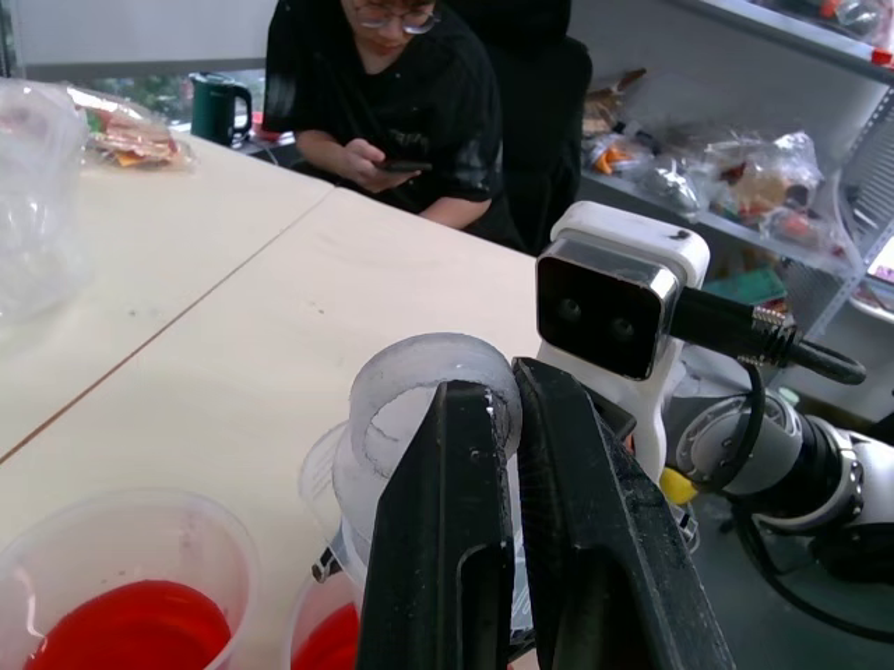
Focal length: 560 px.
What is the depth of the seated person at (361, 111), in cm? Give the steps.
Actual size ~ 42.9 cm
Edges: (265, 107), (501, 117)
Size in pixels = sqrt((501 - 265)**2 + (117 - 107)**2) = 236 px
Depth = focal length * actual size / size in pixels = 560 * 42.9 / 236 = 101.8 cm
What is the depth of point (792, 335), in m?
0.145
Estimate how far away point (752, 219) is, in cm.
142.2
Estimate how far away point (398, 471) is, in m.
0.071
